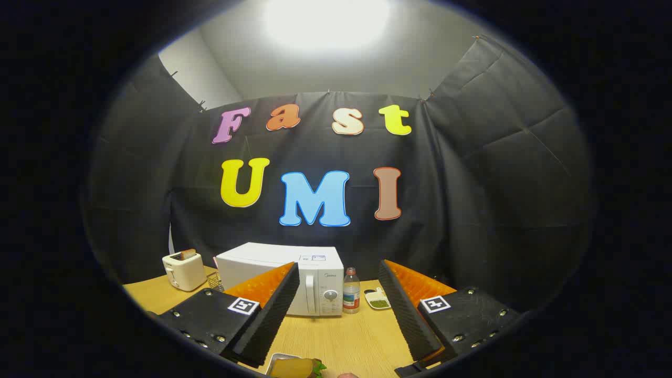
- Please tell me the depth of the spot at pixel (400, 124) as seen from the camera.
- In camera coordinates, the spot at pixel (400, 124) has a depth of 913 mm.
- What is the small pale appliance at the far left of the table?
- A toaster
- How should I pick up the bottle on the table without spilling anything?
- Grip its body gently, keep it upright
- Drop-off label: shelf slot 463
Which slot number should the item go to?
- Slot 463
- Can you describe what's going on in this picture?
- A gripper with two dark and orange fingers faces a wooden table with kitchen items, in front of a black curtain decorated with colourful letters.
